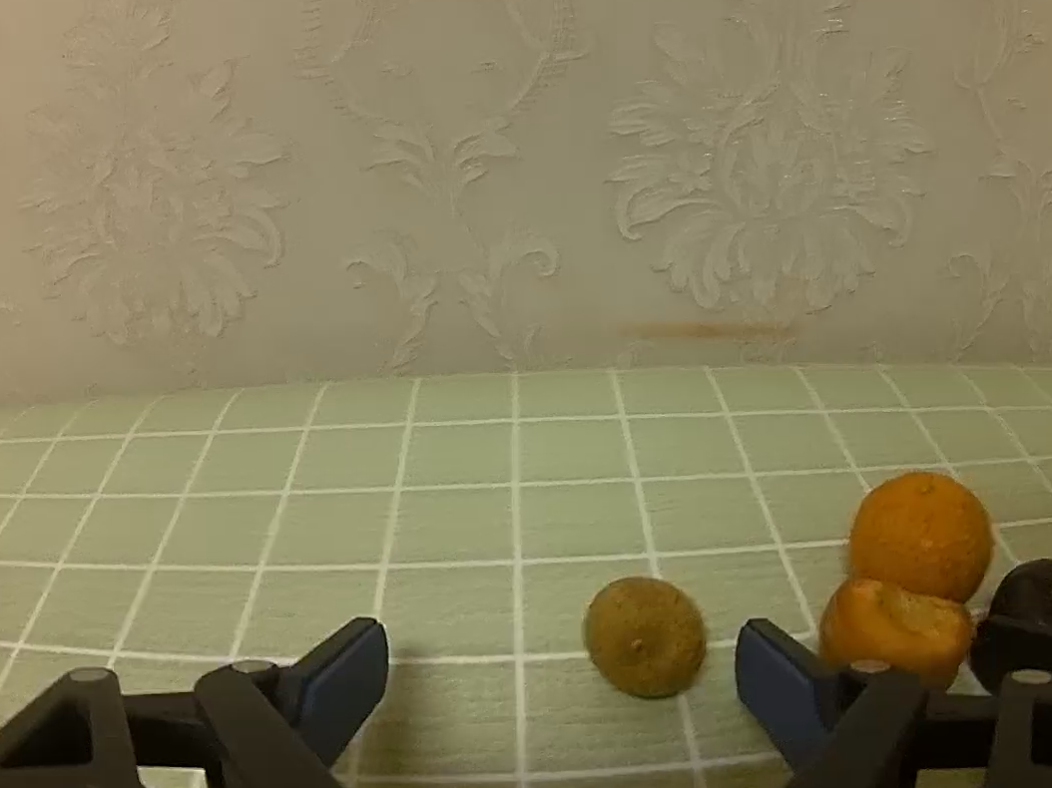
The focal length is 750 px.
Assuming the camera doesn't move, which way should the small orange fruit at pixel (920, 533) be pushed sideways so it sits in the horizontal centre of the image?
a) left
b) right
a

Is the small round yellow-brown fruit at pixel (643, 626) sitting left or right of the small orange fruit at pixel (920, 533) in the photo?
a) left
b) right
a

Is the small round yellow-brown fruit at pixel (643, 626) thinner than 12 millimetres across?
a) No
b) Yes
a

